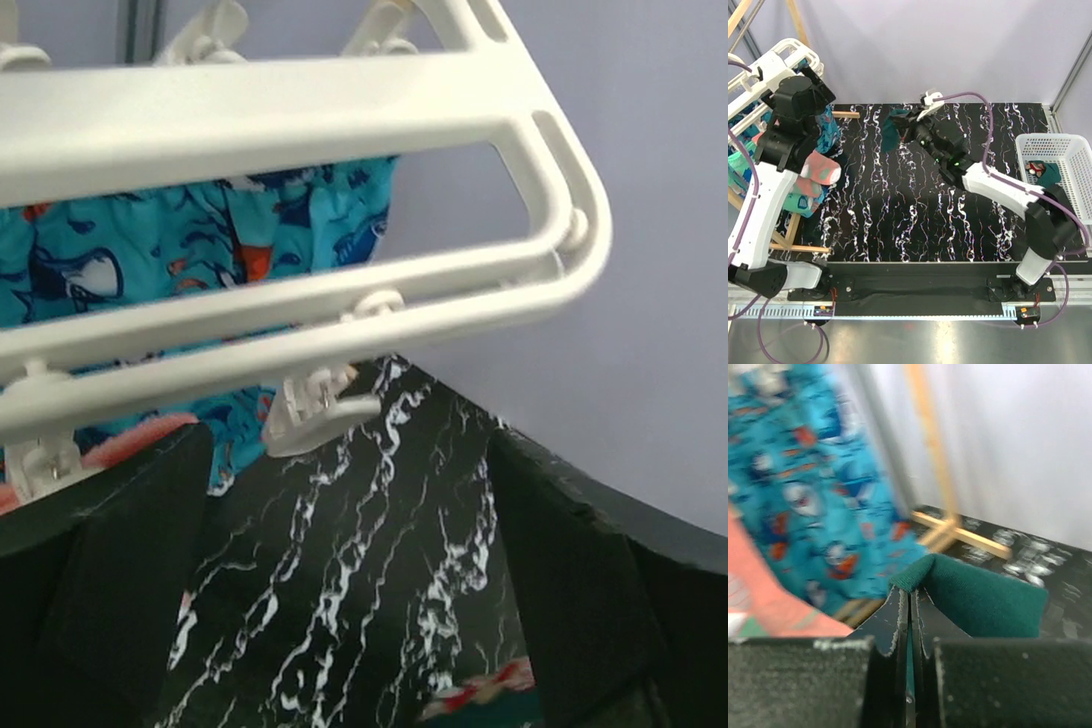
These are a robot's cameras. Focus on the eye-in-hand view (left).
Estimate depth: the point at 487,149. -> roughly 19.8 inches
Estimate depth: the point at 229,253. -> roughly 10.9 inches
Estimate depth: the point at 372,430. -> roughly 26.5 inches
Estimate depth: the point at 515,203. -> roughly 20.8 inches
